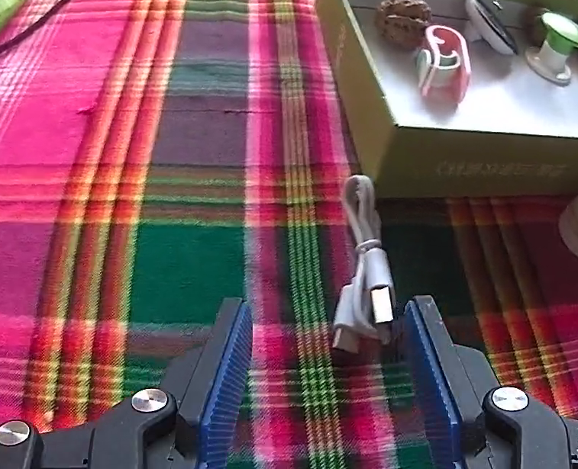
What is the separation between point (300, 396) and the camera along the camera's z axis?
12.9 centimetres

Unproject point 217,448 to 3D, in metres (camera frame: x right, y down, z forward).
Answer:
(-0.014, 0.040, 0.081)

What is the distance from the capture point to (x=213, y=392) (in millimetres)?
86

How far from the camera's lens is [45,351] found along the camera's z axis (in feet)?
0.41

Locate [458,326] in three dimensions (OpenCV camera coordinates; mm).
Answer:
(55, 31, 145)

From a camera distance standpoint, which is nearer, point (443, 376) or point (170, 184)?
point (443, 376)

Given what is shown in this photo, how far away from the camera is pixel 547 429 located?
68 millimetres

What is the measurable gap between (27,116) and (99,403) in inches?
5.03

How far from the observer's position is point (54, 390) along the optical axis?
12.0 centimetres

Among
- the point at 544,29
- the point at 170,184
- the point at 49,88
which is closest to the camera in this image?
the point at 170,184

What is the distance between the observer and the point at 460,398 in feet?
0.26

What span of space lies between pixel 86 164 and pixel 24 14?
0.14 m

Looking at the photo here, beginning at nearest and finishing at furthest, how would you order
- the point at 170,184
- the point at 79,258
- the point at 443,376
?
the point at 443,376 < the point at 79,258 < the point at 170,184

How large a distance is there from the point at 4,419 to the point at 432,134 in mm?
158

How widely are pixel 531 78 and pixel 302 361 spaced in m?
0.21

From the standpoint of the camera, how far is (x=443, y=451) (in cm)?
7.7

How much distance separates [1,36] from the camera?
0.21 meters

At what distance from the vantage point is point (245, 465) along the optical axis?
11.6 centimetres

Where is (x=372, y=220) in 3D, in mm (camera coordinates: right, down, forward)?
(28, -5, 156)

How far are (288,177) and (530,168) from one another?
0.09 metres

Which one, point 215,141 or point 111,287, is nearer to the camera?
point 111,287

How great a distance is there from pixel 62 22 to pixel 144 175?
5.06 inches
